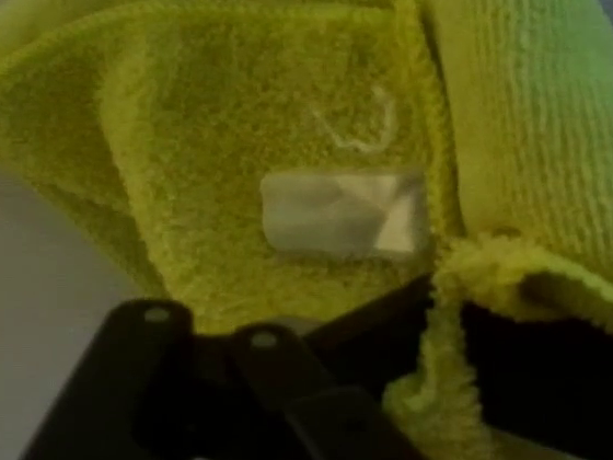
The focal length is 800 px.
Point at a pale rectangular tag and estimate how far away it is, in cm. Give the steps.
Position in the image: (345, 214)
Opposite edges: (344, 171), (344, 259)
Size in the image = 259 - 171 = 88 px
Actual size ~ 2.0 cm
Depth = focal length * actual size / size in the image = 800 * 2.0 / 88 = 18.2 cm
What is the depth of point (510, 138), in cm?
12.9
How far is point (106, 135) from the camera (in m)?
0.202
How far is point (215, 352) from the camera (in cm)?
12.0
